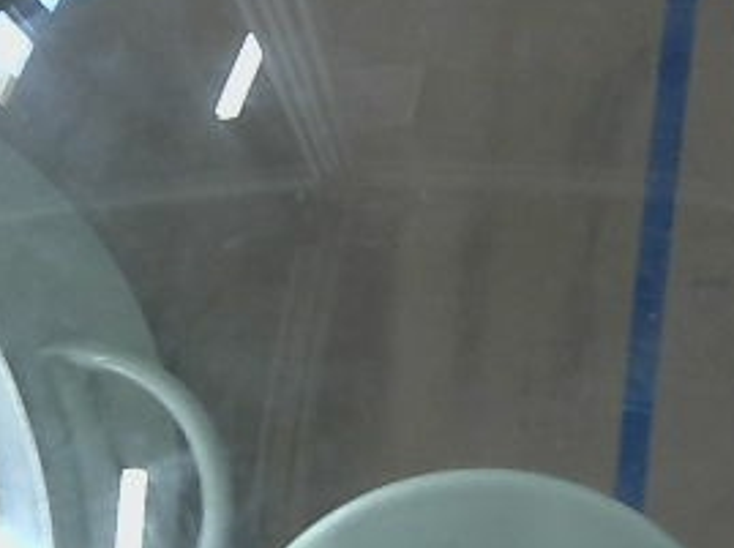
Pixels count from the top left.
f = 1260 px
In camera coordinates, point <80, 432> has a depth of 0.250 m.
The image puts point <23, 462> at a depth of 0.237 m.
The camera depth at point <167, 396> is 0.275 m.
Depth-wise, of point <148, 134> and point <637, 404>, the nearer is point <148, 134>.
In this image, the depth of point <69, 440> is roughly 0.247 m.
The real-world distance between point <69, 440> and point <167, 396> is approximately 0.032 m.
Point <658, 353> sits 0.358 m from the camera.
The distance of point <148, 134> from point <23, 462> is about 0.069 m.
